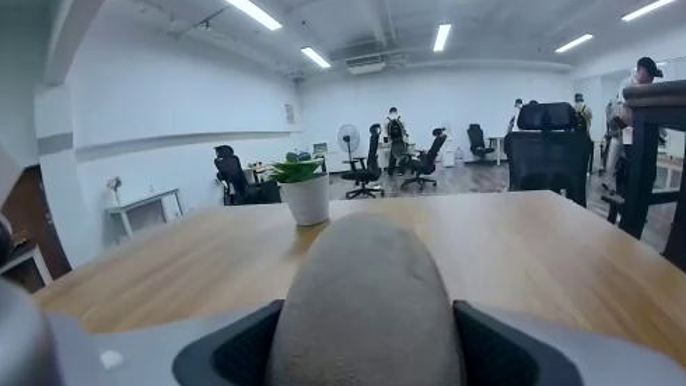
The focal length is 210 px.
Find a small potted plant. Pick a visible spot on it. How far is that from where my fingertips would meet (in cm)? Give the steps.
Where the fingertips would meet: pixel (354, 295), depth ~ 10.7 cm
Small potted plant: pixel (304, 189), depth ~ 39.0 cm
Ahead = object depth - fingertip depth = 39.0 - 10.7 = 28.3 cm
Right of the fingertips ~ -11.3 cm
Down from the fingertips ~ -6.7 cm
Total distance = sqrt(ahead**2 + right**2 + down**2) = sqrt(28.3**2 + (-11.3)**2 + (-6.7)**2) = 31.2 cm
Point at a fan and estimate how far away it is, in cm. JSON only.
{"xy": [347, 137], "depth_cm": 538.4}
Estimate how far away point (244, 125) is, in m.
3.701
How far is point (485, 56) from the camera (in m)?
4.363
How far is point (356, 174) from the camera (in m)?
3.079
